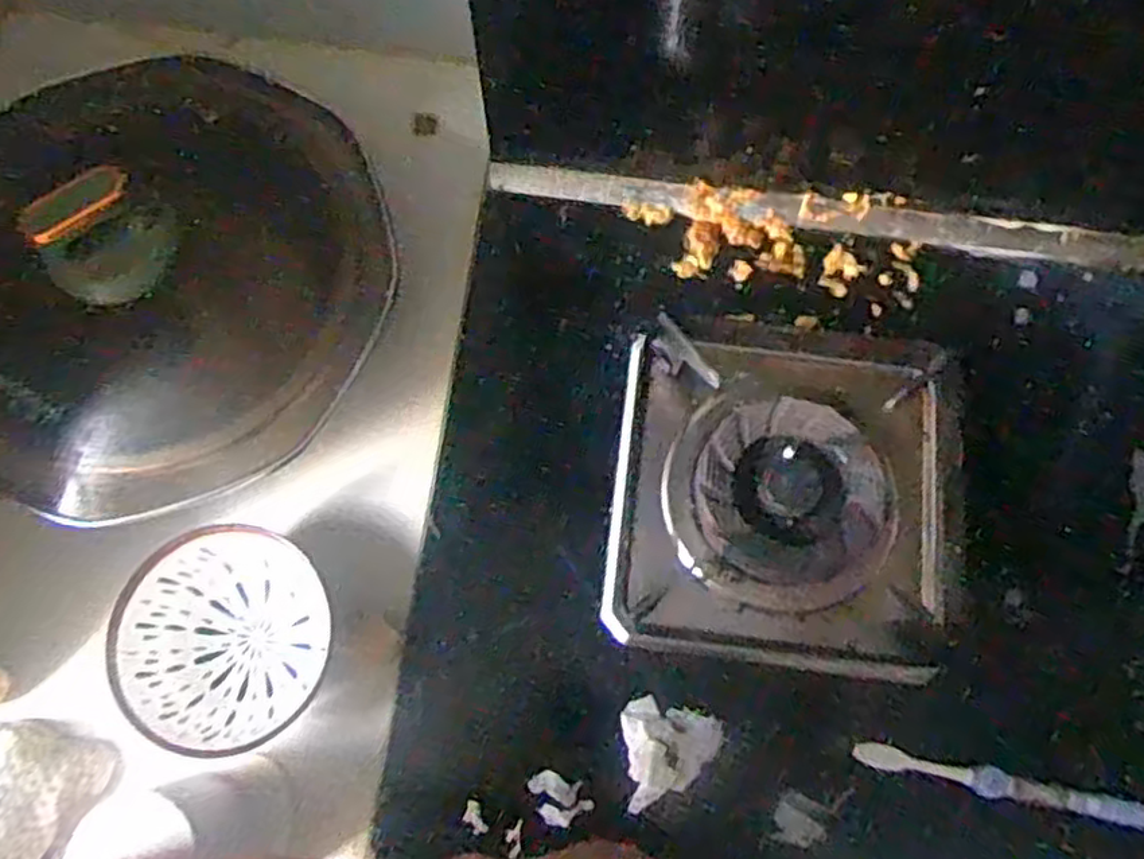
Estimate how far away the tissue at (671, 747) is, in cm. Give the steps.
Opposite edges: (638, 697), (638, 814)
Actual span ≈ 7.1 cm
Span in pixels = 814 − 697 = 117 px
Focal length ≈ 850 px
Depth = focal length × actual span ÷ span in pixels = 850 × 7.1 ÷ 117 = 51.6 cm
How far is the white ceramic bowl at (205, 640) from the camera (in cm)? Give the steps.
Opposite edges: (216, 525), (216, 758)
Actual span ≈ 13.9 cm
Span in pixels = 758 − 525 = 233 px
Depth = focal length × actual span ÷ span in pixels = 850 × 13.9 ÷ 233 = 50.7 cm
